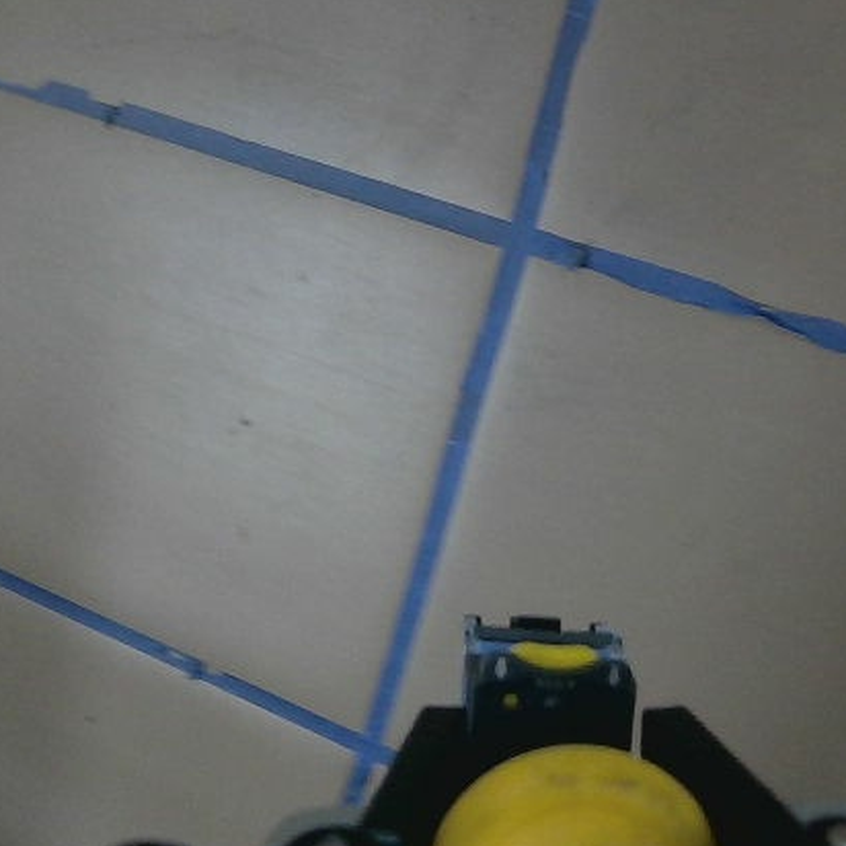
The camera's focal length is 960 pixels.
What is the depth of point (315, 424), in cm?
37.3
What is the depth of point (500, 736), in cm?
14.2
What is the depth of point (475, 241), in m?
0.337
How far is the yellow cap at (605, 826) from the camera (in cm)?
12.0
